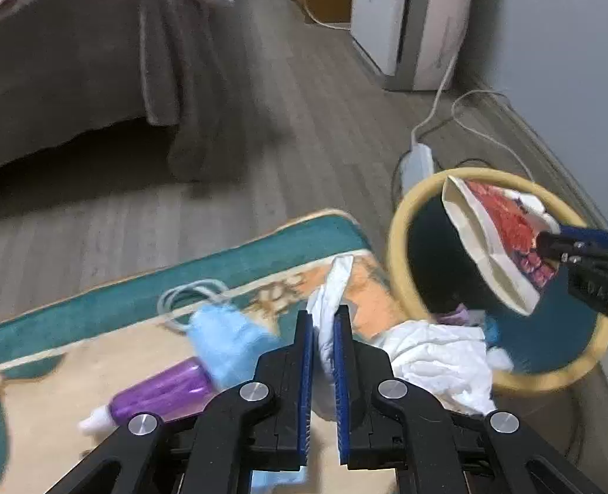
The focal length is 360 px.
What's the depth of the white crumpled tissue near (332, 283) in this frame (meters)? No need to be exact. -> 0.14 meters
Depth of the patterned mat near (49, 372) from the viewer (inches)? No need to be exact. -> 10 inches
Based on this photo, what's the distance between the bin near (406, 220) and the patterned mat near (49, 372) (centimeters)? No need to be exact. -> 37 centimeters
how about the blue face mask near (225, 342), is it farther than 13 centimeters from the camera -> yes
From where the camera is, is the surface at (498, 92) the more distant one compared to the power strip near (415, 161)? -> yes
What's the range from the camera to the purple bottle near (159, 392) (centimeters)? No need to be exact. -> 24 centimeters
